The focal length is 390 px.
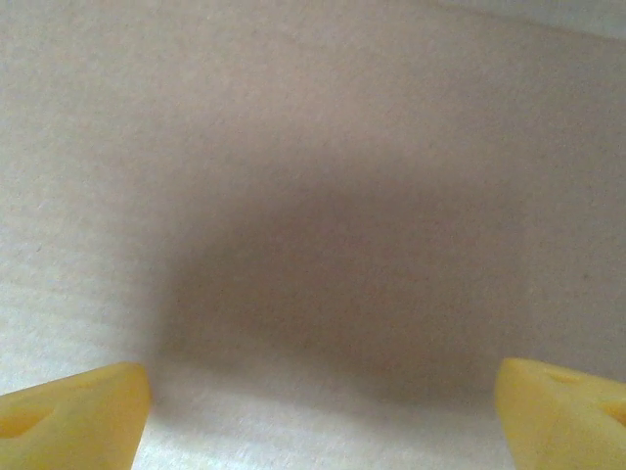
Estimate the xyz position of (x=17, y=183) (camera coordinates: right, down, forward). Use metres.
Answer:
(-0.090, -0.017, 0.117)

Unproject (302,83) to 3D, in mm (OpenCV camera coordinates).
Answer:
(-3, -49, 122)

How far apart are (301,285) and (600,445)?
7.7cm

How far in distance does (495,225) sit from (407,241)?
1.13 inches

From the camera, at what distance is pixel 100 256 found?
11.6cm

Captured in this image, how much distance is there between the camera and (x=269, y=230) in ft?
0.389

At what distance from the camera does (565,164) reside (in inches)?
4.86

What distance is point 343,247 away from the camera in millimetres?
119

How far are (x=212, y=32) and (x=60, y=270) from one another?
0.087 m

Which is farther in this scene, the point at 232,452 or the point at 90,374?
the point at 232,452

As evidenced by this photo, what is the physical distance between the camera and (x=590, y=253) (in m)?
0.122

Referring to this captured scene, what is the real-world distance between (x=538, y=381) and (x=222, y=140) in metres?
0.104

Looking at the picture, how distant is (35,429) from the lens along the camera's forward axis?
6.3 cm

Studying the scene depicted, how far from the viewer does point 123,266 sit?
116mm

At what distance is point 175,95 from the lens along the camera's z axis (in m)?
0.120

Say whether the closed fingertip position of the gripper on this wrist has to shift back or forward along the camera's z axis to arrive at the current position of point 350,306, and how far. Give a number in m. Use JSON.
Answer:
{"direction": "forward", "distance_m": 0.025}

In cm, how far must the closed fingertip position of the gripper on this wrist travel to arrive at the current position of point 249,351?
3.1

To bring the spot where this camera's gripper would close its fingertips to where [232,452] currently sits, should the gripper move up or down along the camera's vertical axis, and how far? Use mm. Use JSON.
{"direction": "down", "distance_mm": 29}

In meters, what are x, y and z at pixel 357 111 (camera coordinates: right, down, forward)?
(0.014, -0.040, 0.122)

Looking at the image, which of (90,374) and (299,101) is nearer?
(90,374)

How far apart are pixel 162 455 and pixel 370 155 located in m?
0.110

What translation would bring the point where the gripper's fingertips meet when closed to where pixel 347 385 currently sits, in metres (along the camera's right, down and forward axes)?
(0.008, 0.010, 0.023)

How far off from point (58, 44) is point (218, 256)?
0.084 m

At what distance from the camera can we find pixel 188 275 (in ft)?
0.383
